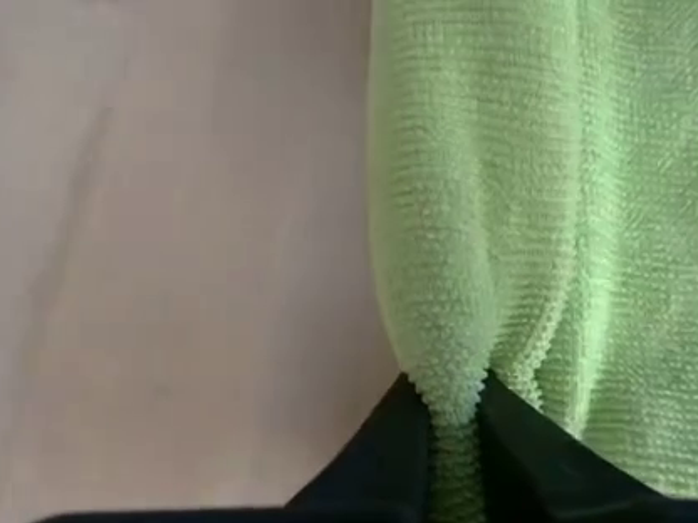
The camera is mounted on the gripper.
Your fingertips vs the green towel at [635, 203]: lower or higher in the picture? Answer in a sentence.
The fingertips are lower in the picture.

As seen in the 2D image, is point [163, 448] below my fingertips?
Yes.

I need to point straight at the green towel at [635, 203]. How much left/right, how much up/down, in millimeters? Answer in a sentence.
In the wrist camera view, aligning the jaws with the green towel takes a move of 39 mm right and 36 mm up.

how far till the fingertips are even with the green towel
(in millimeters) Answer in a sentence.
Only counting the approach direction, the green towel is forward of the fingertip plane by 14 mm.

